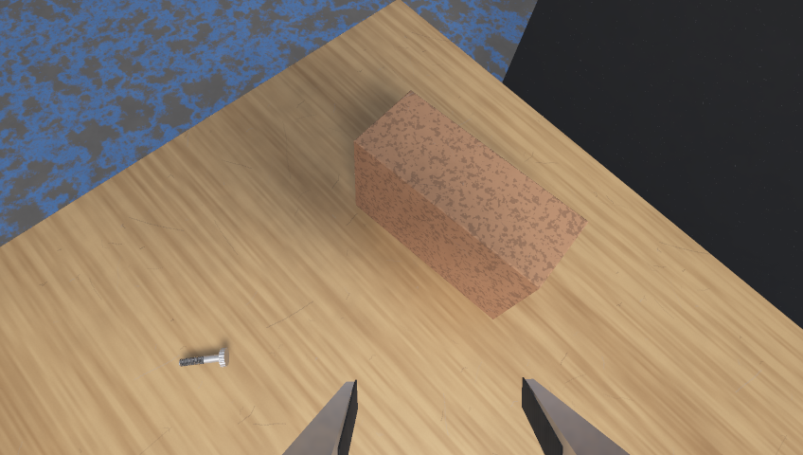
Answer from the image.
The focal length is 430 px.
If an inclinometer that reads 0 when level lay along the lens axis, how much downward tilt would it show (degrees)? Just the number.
67
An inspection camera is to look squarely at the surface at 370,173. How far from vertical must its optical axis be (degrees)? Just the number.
90
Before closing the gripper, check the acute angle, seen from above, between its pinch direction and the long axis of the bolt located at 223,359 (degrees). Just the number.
7
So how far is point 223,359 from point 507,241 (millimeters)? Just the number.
192
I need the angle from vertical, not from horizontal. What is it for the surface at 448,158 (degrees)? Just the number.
90
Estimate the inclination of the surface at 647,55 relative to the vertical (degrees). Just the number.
0
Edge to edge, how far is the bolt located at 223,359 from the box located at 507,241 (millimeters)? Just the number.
135
